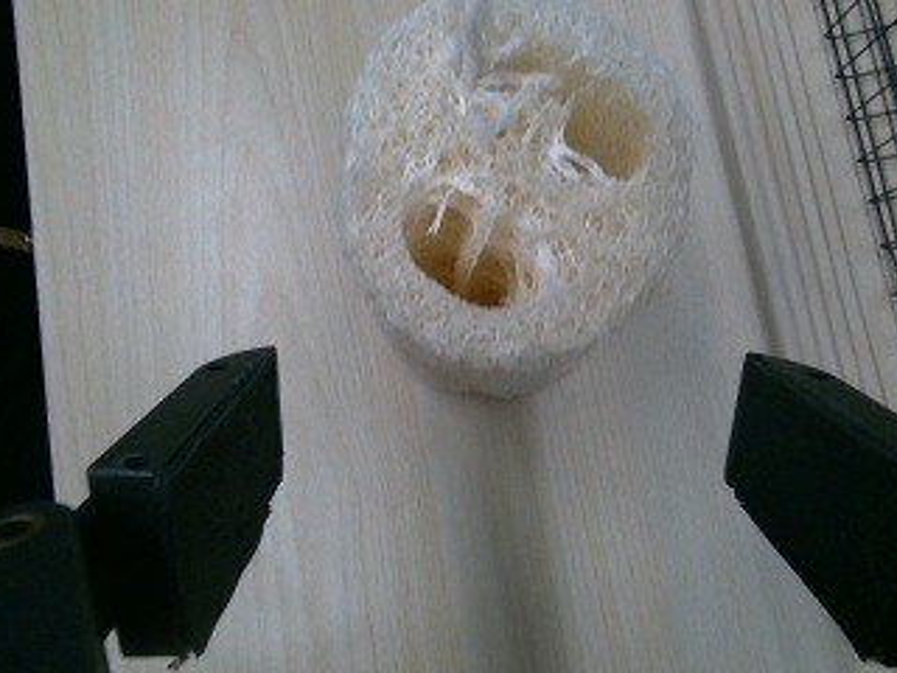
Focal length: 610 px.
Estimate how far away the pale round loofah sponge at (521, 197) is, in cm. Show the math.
Physical span ≈ 5.6 cm
Edge pixels: (343, 197), (685, 197)
Span in the image = 685 − 343 = 342 px
Depth = focal length × physical span ÷ span in the image = 610 × 5.6 ÷ 342 = 10.0 cm
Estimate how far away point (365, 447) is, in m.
0.172
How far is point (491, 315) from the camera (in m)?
0.097
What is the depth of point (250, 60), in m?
0.188
